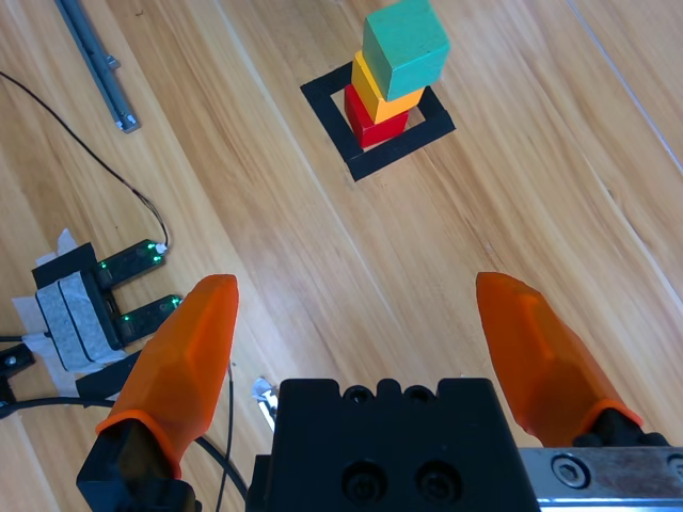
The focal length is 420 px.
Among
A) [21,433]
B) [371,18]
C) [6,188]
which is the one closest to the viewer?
[371,18]

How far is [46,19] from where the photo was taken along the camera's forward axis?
0.385m

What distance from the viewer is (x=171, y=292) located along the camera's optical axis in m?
0.356

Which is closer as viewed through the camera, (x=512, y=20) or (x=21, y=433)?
(x=21, y=433)

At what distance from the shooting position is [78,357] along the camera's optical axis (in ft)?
1.096

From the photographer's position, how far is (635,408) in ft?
1.123

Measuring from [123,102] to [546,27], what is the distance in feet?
1.273

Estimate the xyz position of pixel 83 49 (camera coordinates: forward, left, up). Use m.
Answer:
(0.366, 0.228, 0.191)

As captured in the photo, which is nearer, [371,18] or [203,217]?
[371,18]

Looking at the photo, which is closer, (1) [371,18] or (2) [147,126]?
(1) [371,18]

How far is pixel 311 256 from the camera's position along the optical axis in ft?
1.178

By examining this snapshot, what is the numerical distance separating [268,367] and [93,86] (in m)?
0.299

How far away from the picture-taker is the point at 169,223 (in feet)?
1.192

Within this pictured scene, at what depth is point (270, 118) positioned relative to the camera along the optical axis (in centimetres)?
37.3

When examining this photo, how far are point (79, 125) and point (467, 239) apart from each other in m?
0.361

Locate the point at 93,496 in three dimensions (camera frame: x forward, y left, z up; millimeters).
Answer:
(76, 45, -42)

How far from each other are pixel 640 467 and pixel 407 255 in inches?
11.31

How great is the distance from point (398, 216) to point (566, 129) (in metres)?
0.170

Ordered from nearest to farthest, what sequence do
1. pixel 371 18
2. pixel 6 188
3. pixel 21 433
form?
1. pixel 371 18
2. pixel 21 433
3. pixel 6 188

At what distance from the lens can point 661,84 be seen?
1.223 ft

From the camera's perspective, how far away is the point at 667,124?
0.369m

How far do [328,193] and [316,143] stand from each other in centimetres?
4.7

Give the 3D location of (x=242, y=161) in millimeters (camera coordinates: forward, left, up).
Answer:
(369, 87, 91)
